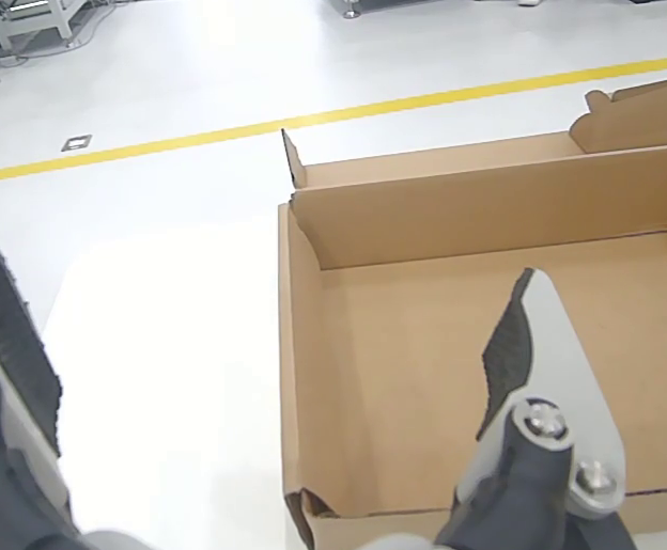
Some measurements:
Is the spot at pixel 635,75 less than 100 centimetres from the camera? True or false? false
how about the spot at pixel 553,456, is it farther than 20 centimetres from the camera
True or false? false
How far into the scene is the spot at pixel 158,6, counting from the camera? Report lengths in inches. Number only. 135.7
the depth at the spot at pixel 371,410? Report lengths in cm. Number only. 31.2
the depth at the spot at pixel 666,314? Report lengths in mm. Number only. 350
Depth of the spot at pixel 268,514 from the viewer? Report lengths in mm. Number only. 279
